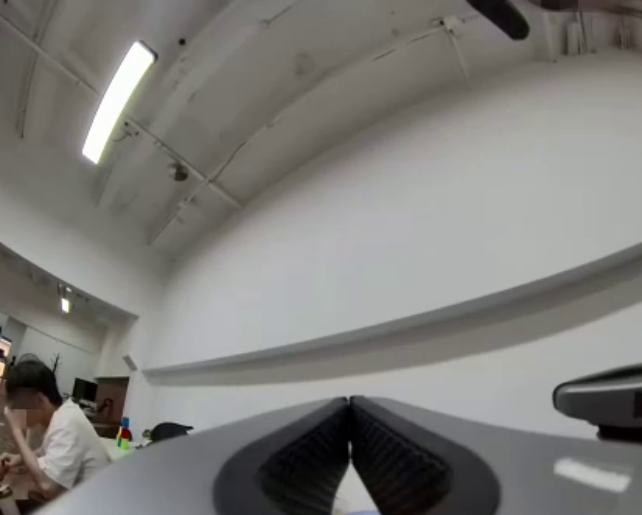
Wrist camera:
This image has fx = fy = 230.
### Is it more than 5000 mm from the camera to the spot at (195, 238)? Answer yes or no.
no

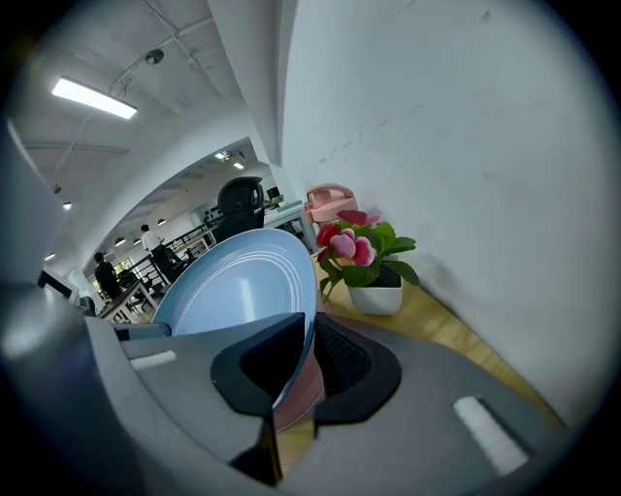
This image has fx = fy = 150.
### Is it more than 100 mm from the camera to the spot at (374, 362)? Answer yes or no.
no

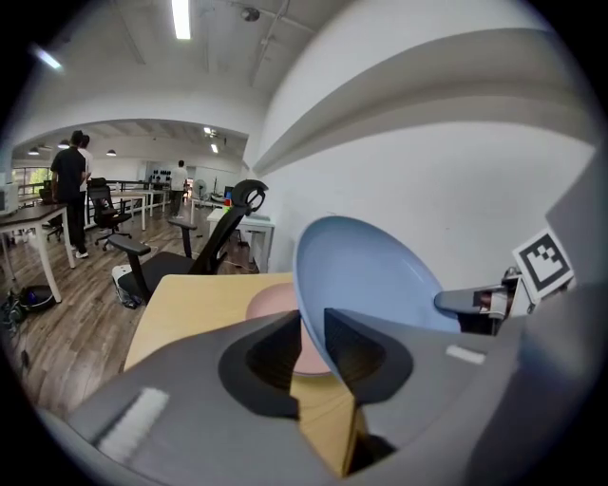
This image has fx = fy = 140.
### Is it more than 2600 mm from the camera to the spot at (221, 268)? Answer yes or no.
no

